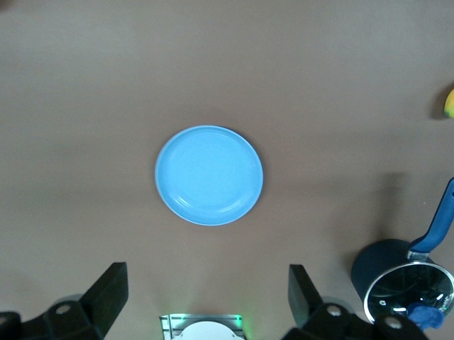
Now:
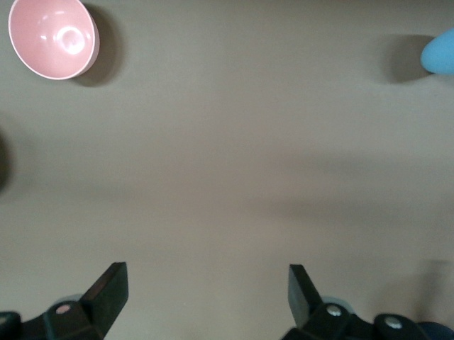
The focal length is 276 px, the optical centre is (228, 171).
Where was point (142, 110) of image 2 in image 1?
[53, 37]
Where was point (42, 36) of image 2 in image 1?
out of view
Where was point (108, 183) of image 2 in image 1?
[35, 124]
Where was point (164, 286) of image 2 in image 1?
[116, 228]
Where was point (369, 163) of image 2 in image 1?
[308, 70]
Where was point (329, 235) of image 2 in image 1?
[275, 157]
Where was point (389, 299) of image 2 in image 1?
[348, 220]
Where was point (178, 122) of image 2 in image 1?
[93, 47]
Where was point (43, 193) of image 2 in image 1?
out of view
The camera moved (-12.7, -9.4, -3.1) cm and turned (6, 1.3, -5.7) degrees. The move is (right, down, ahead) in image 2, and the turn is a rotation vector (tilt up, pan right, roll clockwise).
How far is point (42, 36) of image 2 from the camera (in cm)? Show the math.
Same point in image 1: out of view, so can't triangulate
Depth by eye ≈ 45.8 cm
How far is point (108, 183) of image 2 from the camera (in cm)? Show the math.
Same point in image 1: (35, 124)
Lens distortion: small
With the camera's turn undone = (35, 124) rotated by (-6, -1.3, 5.7) degrees = (33, 134)
Shift in x = 33 - 108 = -75 px
Pixels from centre = 33 - 228 = -195 px
Depth = (focal length * move right - pixels from centre * move ahead) / shift = (276 * (-12.7) - (-195) * (-3.1)) / (-75) = (-3505.2 - 604.5) / (-75) = -4109.7 / (-75) = 54.8 cm
